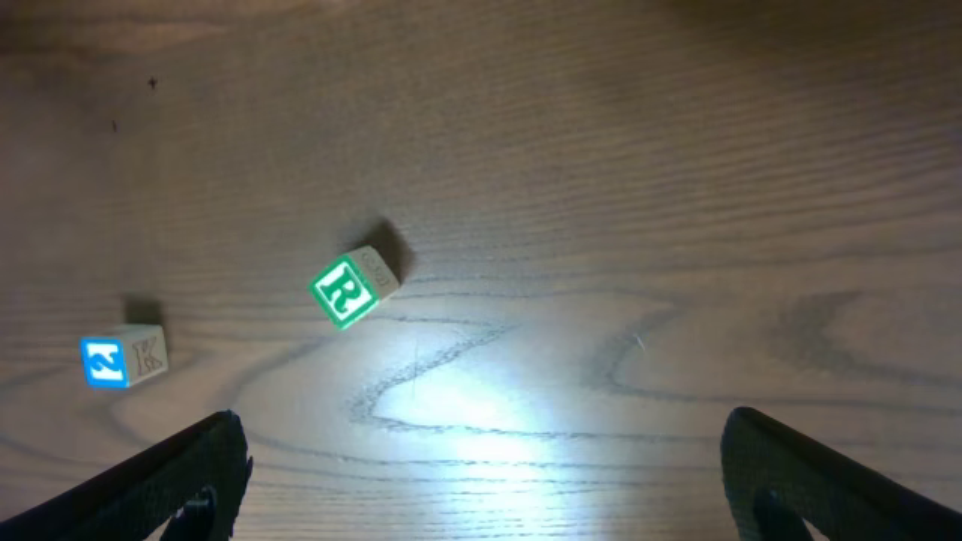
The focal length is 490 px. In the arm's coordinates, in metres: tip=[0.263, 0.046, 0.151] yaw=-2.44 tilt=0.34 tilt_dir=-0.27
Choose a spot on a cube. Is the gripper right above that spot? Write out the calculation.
Cube: at (125, 353)
Going straight down, the gripper lands at: (539, 290)
Error right in the image ≈ -0.235 m
Error up in the image ≈ -0.044 m
Image right, in the arm's axes = (cos(yaw), sin(yaw)) = (cos(-2.44), sin(-2.44)) = (-0.764, -0.645)
Image up, in the arm's axes = (-sin(yaw), cos(yaw)) = (0.645, -0.764)
Move = error right · image right + error up · image up = -0.235 · (-0.764, -0.645) + (-0.044) · (0.645, -0.764) = (0.151, 0.185) m
New position = tip + move = (0.263, 0.046) + (0.151, 0.185) = (0.414, 0.231) m
Distance to move = √(0.151² + 0.185²) = 0.239 m
Lined up (within 0.02 m)? 0.239 ≥ 0.02, so no
